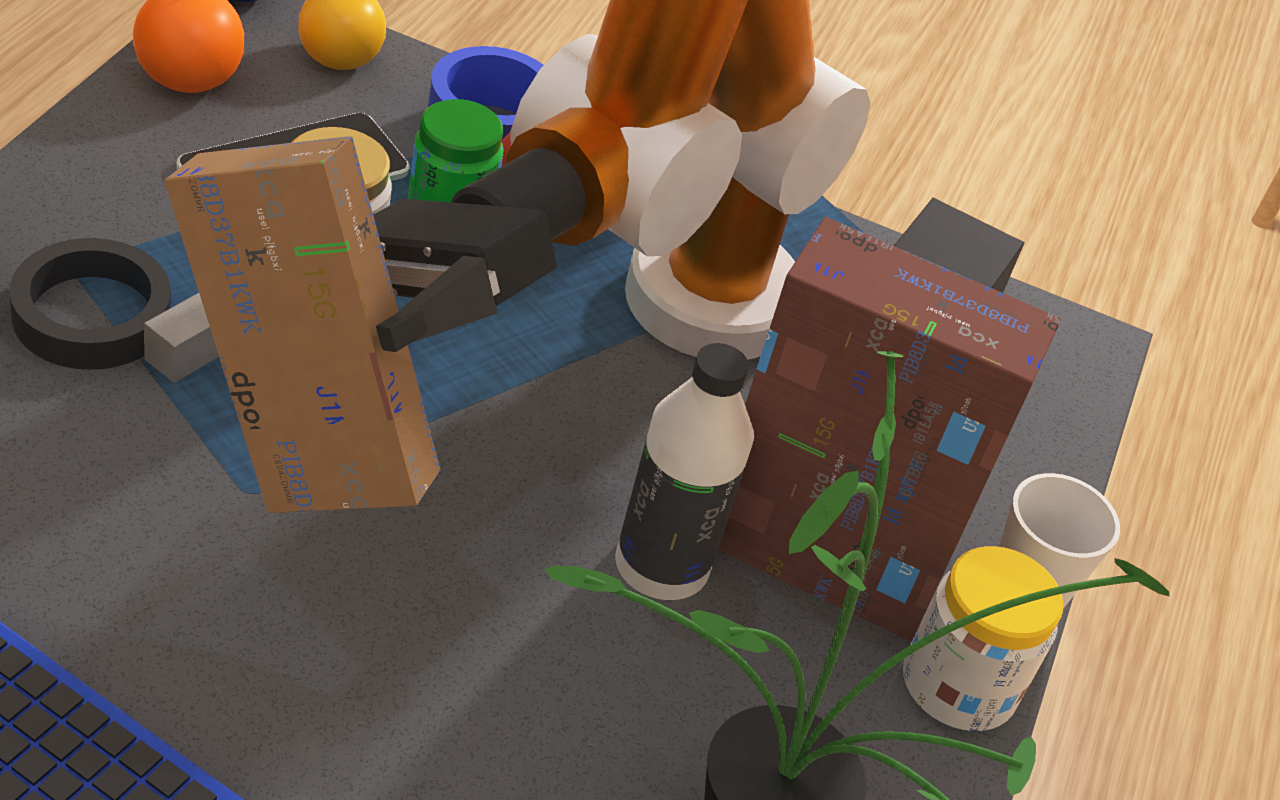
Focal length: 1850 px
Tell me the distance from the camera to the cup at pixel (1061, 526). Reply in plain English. Somewhere near 118.2 cm.
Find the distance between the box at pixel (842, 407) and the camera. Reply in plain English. About 106.2 cm from the camera.
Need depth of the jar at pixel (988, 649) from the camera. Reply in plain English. 105.8 cm.
